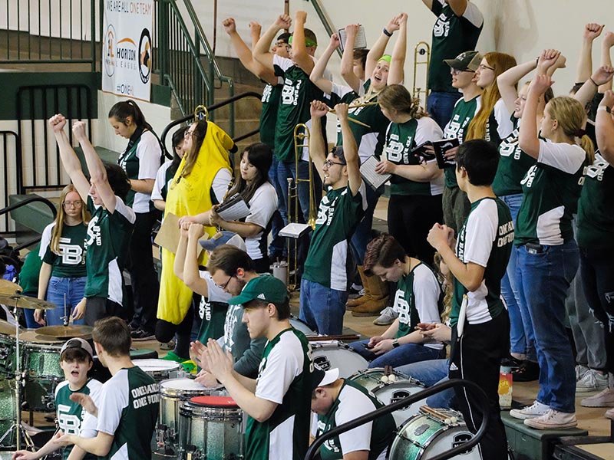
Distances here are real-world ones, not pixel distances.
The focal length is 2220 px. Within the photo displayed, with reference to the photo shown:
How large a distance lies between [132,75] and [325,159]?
10965 mm

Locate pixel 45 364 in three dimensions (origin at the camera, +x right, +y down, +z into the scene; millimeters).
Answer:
(-1899, 979, 16130)

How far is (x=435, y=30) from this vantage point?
19.1m

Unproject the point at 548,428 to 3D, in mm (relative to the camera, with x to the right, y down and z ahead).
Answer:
(1369, 1129, 12582)

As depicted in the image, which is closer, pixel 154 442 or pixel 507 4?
pixel 154 442

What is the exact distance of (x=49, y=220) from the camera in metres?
26.9

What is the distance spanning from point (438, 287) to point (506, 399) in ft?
5.40

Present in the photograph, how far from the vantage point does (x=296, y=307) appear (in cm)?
1948

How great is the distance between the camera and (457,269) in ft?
36.8

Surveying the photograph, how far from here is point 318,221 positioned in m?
16.4

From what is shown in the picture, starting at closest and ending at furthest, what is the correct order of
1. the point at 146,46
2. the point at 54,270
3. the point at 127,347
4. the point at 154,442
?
the point at 127,347
the point at 154,442
the point at 54,270
the point at 146,46

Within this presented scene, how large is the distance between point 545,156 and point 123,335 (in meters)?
2.58

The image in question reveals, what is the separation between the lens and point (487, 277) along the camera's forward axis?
11458mm

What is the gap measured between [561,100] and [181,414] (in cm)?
298

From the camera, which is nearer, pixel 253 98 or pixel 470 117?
pixel 470 117

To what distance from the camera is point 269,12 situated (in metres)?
29.6

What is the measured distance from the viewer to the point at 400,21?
18.5m

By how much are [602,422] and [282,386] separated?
295 cm

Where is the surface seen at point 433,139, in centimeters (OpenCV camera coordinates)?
(94, -68, 1661)

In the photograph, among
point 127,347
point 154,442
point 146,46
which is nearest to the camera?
point 127,347

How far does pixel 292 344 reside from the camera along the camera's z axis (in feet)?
35.9

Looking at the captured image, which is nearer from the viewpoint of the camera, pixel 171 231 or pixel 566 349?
pixel 566 349

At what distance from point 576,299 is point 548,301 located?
2.06 m
